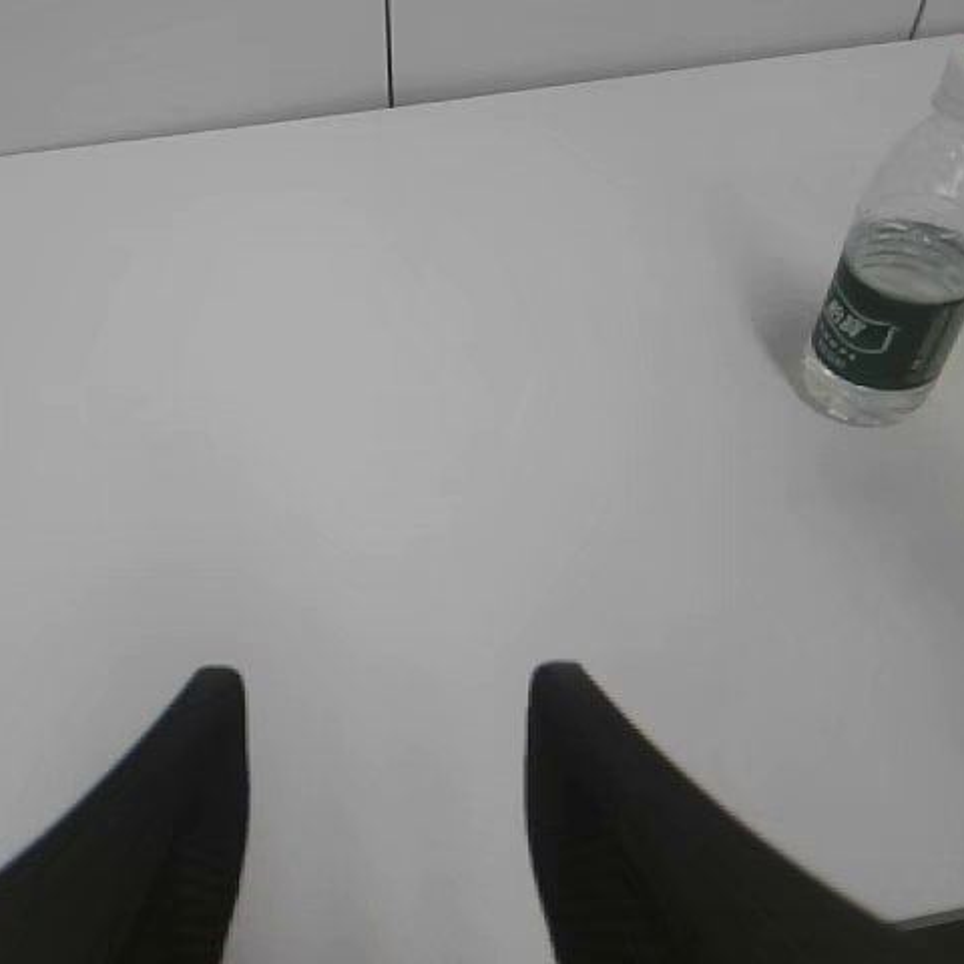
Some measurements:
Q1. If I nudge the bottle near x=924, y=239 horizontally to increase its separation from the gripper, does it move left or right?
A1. right

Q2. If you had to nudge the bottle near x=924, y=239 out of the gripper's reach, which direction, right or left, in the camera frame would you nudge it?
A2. right

